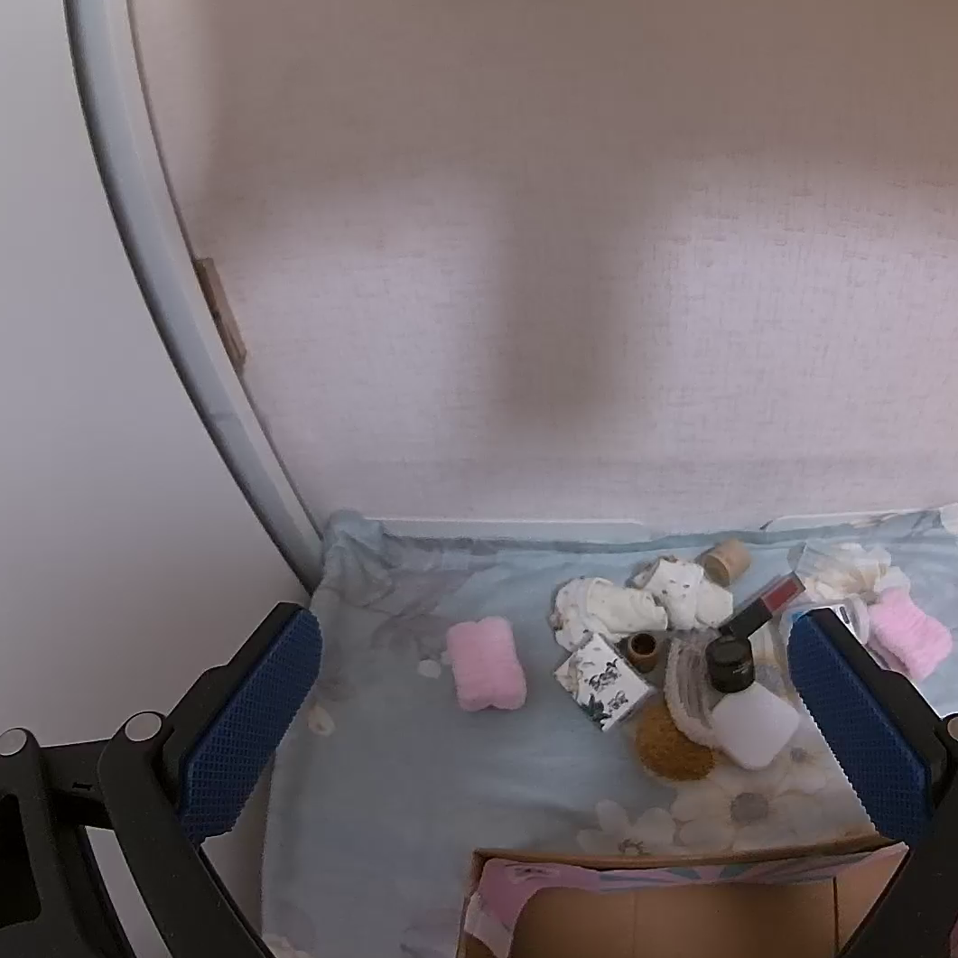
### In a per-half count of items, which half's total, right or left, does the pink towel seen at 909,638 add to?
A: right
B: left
A

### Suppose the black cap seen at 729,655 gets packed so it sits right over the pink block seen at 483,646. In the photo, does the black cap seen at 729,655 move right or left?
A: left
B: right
A

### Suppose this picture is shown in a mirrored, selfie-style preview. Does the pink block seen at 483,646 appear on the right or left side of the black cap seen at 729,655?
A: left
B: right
B

